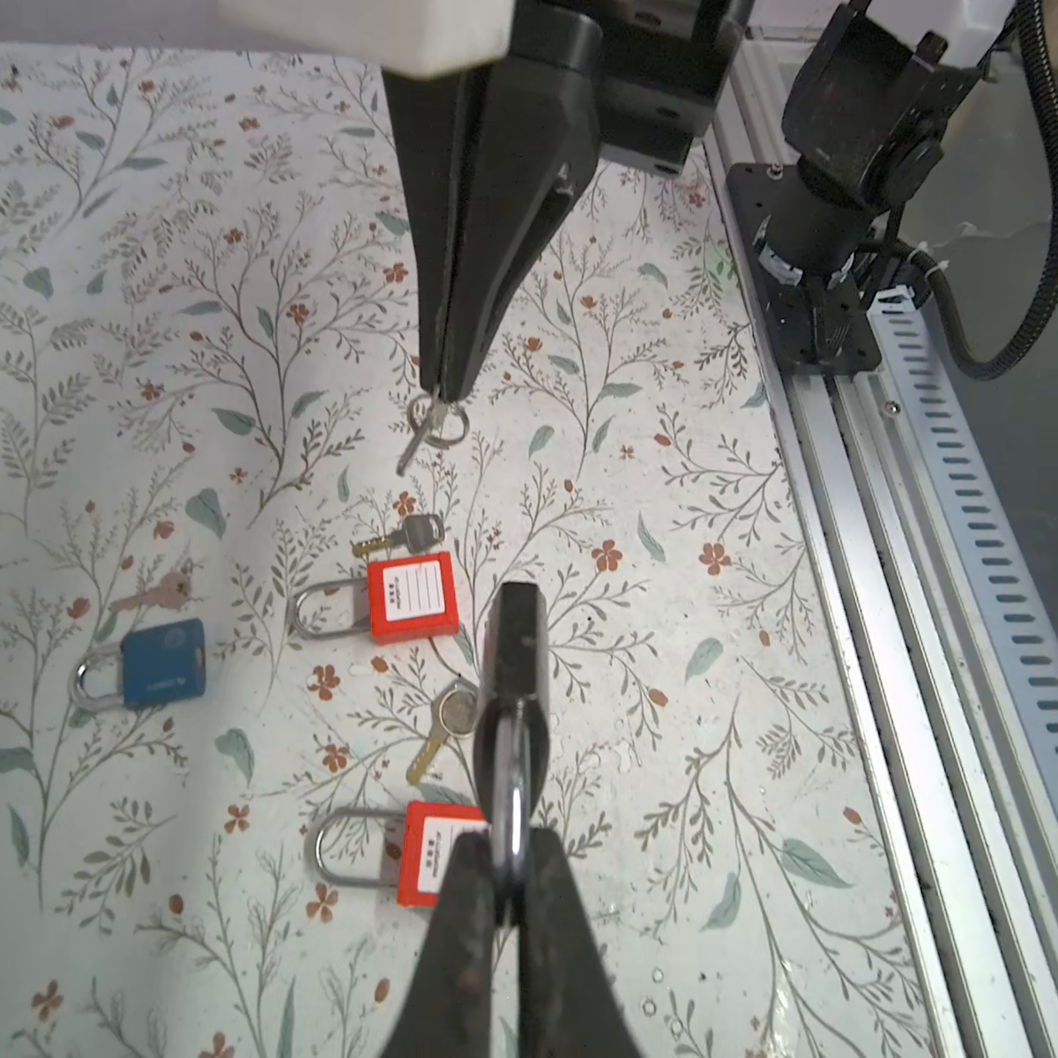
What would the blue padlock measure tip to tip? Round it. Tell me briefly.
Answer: Roughly 7 centimeters.
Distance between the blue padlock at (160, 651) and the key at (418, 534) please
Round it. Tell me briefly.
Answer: approx 14 centimeters
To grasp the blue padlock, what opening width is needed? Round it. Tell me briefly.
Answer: Something like 4 centimeters.
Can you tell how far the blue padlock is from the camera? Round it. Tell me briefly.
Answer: About 30 centimeters.
